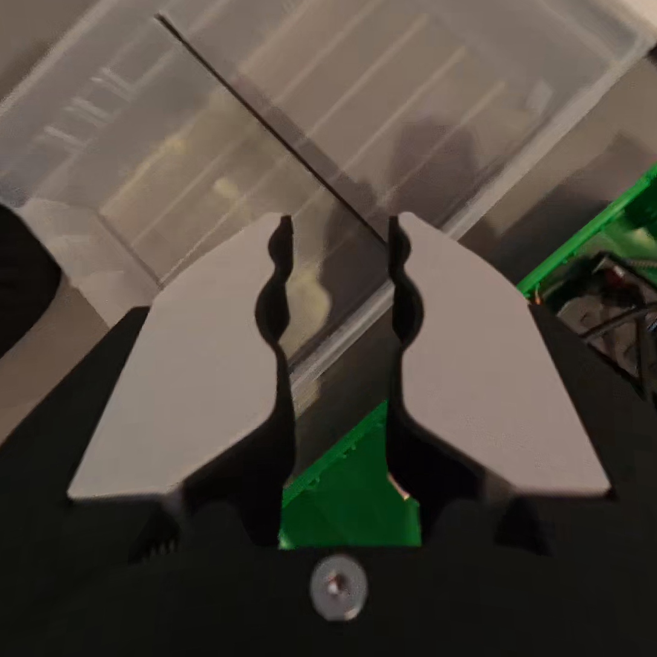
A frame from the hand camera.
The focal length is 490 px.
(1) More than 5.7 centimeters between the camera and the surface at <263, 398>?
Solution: yes
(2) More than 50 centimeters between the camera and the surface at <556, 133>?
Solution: no
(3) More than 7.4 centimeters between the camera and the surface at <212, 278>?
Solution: yes
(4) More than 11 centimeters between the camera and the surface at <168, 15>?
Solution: yes
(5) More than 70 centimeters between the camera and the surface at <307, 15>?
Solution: no
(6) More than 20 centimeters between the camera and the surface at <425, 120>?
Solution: yes
